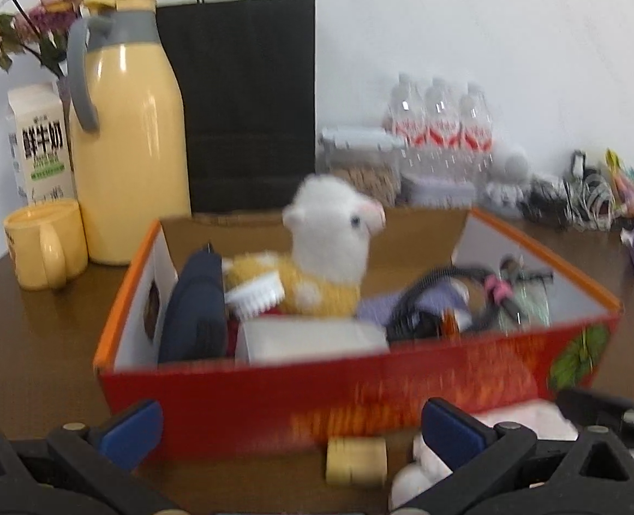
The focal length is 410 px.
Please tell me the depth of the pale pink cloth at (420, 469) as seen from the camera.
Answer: 18.4 centimetres
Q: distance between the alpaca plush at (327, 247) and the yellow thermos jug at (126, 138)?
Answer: 26.4 centimetres
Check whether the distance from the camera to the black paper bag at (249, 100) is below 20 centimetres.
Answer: No
